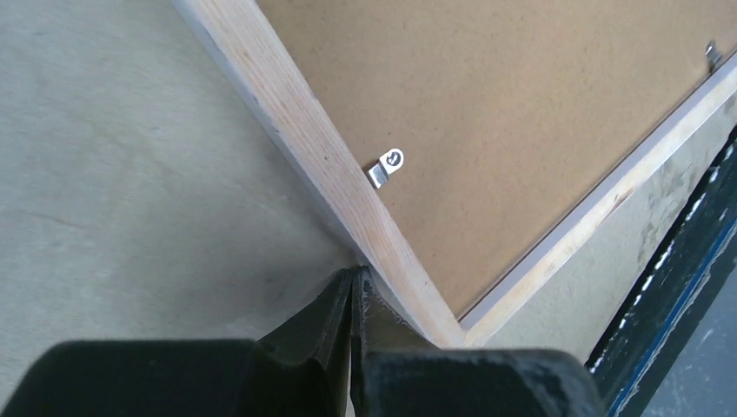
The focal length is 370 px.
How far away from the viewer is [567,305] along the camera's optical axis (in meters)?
0.235

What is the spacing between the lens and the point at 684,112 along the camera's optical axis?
0.217 metres

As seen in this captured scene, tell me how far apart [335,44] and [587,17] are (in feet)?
0.400

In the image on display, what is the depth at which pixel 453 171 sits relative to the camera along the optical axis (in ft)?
0.502

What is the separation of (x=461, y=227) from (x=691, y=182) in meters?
0.216

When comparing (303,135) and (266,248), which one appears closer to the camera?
(303,135)

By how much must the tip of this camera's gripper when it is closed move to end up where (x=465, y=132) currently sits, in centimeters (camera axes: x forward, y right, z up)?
(0.2, 4.5, 5.7)

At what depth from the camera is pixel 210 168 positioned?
0.382 feet

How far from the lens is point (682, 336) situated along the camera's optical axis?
0.316 metres

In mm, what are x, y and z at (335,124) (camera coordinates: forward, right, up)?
(124, -13, 29)

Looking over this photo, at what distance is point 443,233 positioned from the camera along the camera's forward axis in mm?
160

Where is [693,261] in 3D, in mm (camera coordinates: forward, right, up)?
(292, 253, -39)

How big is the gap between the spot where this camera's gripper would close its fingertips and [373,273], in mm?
12

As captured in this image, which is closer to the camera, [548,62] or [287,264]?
[287,264]

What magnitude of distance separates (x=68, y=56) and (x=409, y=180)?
108 mm

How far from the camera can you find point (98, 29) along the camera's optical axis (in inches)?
3.72

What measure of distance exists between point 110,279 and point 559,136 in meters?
0.190

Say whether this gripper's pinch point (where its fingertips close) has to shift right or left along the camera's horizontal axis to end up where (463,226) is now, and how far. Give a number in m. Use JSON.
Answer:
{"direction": "right", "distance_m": 0.047}

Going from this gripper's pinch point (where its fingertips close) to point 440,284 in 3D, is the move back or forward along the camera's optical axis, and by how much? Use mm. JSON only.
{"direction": "forward", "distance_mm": 20}

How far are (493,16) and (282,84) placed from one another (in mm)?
89

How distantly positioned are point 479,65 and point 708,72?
182 mm

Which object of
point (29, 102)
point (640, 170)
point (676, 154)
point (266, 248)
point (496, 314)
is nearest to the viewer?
point (29, 102)

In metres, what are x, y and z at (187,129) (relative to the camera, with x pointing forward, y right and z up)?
(0.110, -0.056, 0.025)

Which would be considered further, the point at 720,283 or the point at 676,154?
the point at 720,283

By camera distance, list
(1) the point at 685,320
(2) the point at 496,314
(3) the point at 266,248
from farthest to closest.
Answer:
(1) the point at 685,320 → (2) the point at 496,314 → (3) the point at 266,248

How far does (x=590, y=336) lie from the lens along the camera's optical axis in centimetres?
26.1

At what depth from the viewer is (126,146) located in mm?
105
